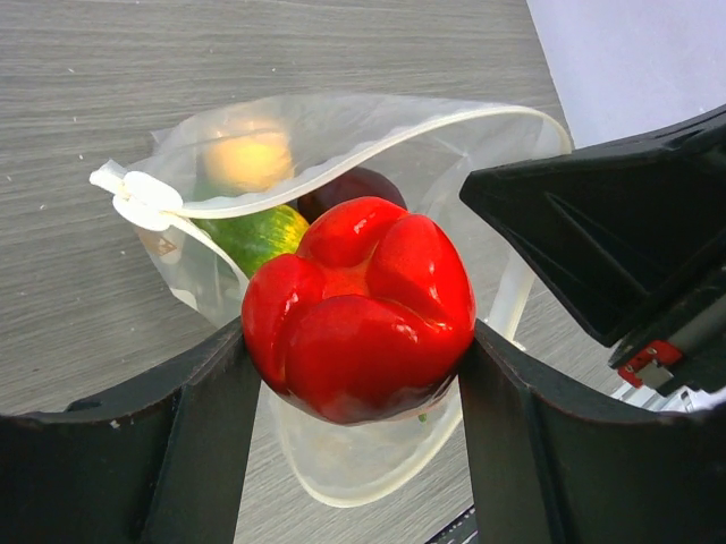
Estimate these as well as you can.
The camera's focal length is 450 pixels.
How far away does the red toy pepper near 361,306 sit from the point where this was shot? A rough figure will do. The camera is separated from the red toy pepper near 361,306 by 0.11 meters.
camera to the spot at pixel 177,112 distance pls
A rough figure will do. Seen from the camera, the spot at pixel 177,112 lies at a depth of 0.34 meters.
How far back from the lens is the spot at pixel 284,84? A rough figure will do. The camera depth at the spot at pixel 284,84 is 0.39 meters.
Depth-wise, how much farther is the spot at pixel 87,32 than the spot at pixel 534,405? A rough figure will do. The offset in depth of the spot at pixel 87,32 relative to the spot at pixel 534,405 is 0.24 meters.
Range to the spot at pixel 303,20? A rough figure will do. In this image, the depth of the spot at pixel 303,20 is roughly 0.42 meters.
